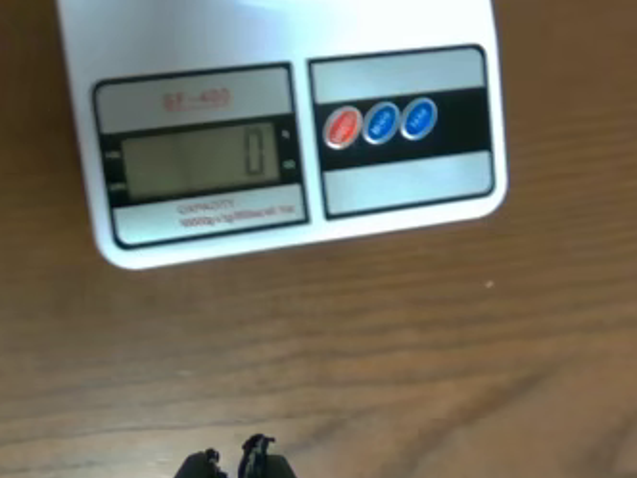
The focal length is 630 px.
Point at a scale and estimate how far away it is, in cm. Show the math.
Position in the image: (283, 48)
Endpoints: (74, 101), (495, 39)
Size in pixels = √((495 − 74)² + (101 − 39)²) = 426 px
Physical size ≈ 15.1 cm
Distance = focal length × physical size / size in pixels = 630 × 15.1 / 426 = 22.3 cm
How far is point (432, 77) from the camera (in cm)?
22.2
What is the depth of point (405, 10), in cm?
21.9
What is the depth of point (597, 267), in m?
0.26
